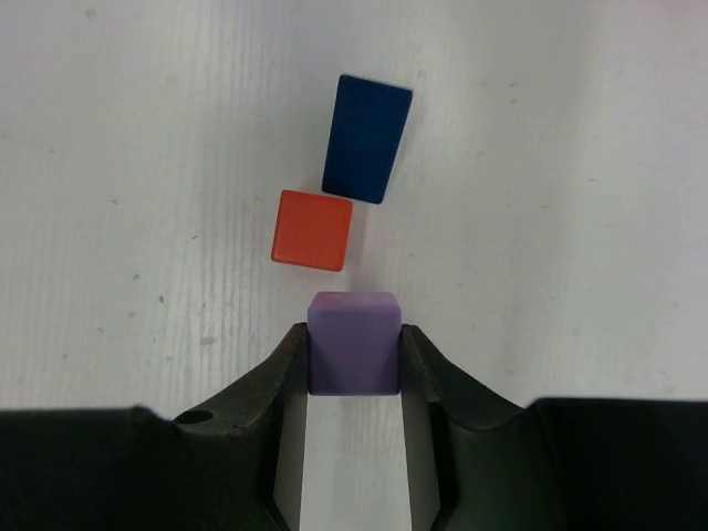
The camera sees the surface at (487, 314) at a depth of 20 cm.
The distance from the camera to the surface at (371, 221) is 20 cm.
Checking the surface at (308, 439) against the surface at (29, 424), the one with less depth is the surface at (29, 424).
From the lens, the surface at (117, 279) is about 20 cm away.
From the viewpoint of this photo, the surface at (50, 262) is 20 cm away.
